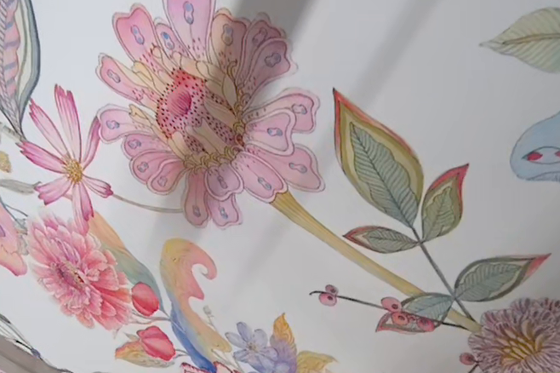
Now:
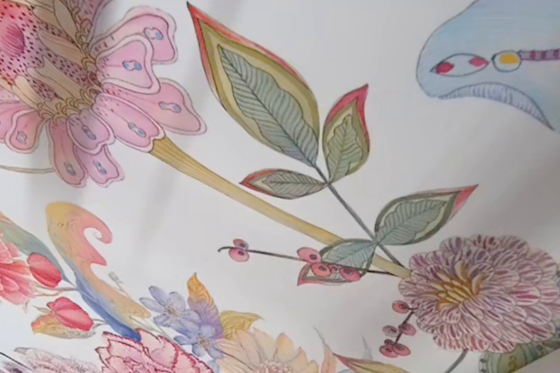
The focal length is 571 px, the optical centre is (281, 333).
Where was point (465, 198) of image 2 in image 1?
[538, 265]
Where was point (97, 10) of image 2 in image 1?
[258, 87]
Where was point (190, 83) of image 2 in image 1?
[320, 149]
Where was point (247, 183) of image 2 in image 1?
[349, 236]
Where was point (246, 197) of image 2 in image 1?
[345, 249]
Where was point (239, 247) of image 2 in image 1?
[329, 292]
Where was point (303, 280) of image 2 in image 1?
[381, 327]
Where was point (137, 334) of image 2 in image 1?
[214, 367]
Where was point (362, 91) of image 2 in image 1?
[462, 169]
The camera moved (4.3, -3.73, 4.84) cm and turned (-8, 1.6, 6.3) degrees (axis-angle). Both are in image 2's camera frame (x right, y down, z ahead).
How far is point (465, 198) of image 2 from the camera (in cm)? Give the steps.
In image 1: (538, 265)
Lens distortion: small, but non-square pixels can throw off triangulation
Depth by eye ≈ 27.5 cm
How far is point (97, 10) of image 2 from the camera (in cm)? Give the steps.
In image 1: (258, 87)
Lens distortion: small, but non-square pixels can throw off triangulation
Depth by eye ≈ 25.1 cm
